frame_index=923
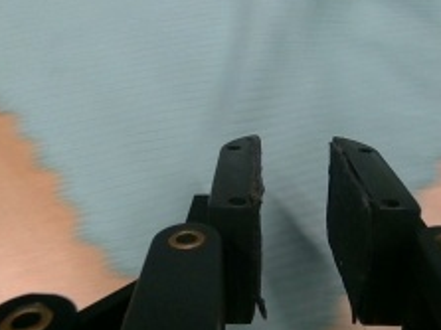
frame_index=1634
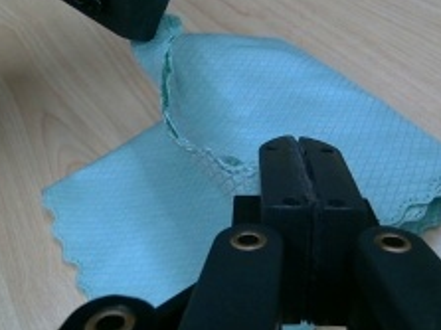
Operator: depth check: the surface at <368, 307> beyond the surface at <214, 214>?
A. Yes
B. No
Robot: B
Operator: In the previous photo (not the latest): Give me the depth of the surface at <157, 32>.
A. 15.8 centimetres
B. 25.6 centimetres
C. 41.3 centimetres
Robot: A
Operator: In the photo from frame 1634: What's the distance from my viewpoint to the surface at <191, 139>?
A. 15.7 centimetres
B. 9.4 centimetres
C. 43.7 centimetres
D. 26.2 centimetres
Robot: A
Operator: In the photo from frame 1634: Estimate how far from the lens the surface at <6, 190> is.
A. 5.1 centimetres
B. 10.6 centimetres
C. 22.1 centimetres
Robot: C
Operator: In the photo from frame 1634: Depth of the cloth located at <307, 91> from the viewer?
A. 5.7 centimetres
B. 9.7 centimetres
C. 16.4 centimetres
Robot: C
